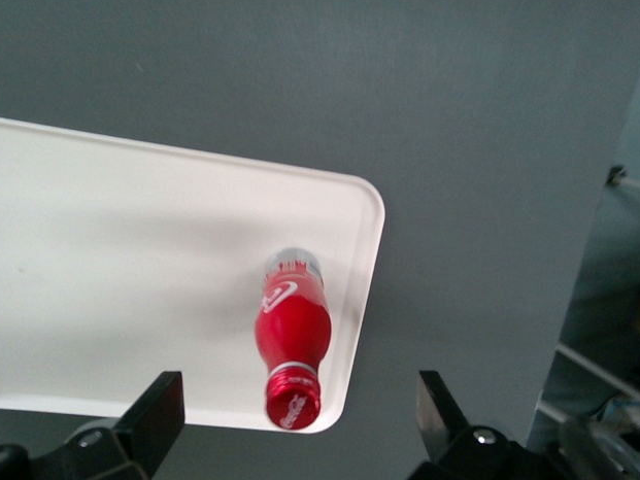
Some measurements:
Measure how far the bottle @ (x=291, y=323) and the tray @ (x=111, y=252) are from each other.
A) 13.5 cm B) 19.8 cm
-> B
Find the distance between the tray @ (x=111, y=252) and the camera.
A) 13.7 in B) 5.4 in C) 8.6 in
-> A
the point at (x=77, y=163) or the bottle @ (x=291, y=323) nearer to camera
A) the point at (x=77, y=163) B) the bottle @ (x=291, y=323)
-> B
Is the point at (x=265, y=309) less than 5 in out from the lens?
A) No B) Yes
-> A
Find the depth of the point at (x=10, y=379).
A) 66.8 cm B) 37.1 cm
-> B
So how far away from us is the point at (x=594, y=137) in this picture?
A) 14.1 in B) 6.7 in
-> A
